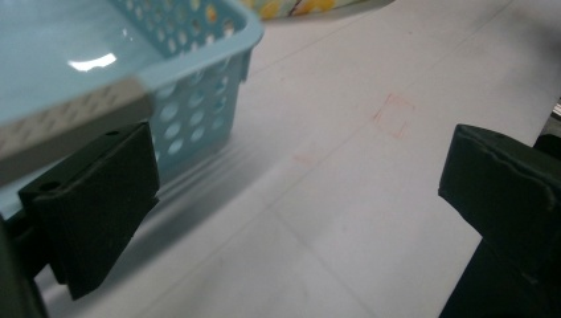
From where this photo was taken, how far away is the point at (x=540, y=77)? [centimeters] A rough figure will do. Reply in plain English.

The point at (x=540, y=77) lies at roughly 30cm from the camera.

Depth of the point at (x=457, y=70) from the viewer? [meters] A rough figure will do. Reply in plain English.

The distance from the camera to the point at (x=457, y=70) is 0.29m.

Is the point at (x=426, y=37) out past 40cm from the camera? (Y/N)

N

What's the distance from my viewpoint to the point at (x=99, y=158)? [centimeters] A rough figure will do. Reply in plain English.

The point at (x=99, y=158) sits 6cm from the camera.

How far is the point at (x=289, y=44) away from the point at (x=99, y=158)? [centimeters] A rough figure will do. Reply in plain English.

distance from the point at (x=289, y=44) to the point at (x=99, y=158) is roughly 23cm

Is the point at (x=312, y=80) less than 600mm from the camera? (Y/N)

Y

